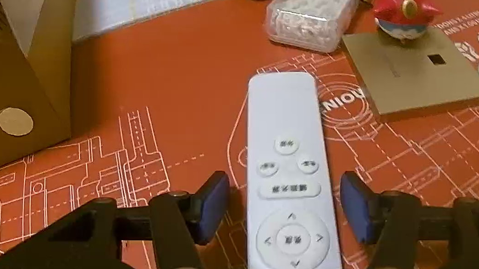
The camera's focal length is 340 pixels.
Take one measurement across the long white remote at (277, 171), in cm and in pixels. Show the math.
True size ~ 3.7 cm
Endpoints: (247, 172), (328, 171)
Size in pixels = sqrt((328 - 247)**2 + (172 - 171)**2) = 81 px
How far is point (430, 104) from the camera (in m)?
0.203
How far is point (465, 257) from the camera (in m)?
0.061
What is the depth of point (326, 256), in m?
0.127
